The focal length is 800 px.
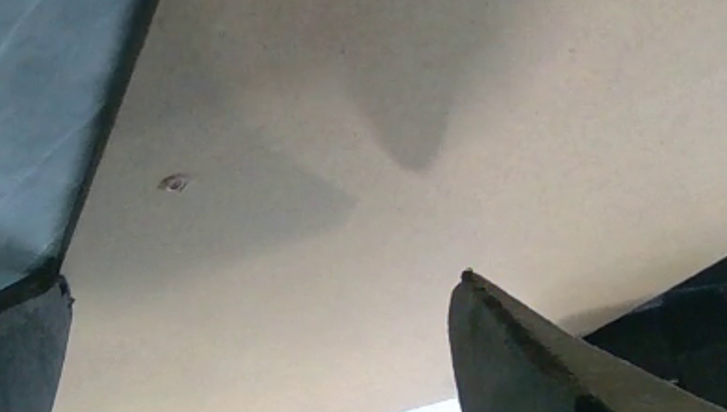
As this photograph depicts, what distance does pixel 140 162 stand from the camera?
0.397ft

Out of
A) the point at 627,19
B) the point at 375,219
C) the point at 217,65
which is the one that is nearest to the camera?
the point at 217,65

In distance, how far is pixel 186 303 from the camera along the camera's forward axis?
182mm

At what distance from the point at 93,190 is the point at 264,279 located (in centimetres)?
6.9

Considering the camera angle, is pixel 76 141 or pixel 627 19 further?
pixel 627 19

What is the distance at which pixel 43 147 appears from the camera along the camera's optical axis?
10.2 cm

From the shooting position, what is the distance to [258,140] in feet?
0.42

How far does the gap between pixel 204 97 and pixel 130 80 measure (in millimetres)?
13

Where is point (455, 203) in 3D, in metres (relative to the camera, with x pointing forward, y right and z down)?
(0.188, 0.021, -0.001)

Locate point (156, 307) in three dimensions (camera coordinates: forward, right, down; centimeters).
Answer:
(17.8, -4.7, 2.3)

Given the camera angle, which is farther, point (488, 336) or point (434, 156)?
point (434, 156)

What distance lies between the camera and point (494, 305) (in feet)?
0.40

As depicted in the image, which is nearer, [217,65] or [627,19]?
[217,65]

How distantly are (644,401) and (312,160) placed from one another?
7.3 centimetres

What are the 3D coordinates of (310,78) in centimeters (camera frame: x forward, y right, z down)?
(12.0, -0.8, -1.9)

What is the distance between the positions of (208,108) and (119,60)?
2.1 centimetres

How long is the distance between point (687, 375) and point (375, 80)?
1.147 feet

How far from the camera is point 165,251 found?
153 millimetres

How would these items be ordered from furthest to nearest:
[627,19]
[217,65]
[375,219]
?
1. [375,219]
2. [627,19]
3. [217,65]

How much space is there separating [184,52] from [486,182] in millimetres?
96

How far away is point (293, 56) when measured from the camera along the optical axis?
0.11 meters

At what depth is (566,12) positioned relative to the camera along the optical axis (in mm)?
132

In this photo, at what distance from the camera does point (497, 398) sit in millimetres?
116
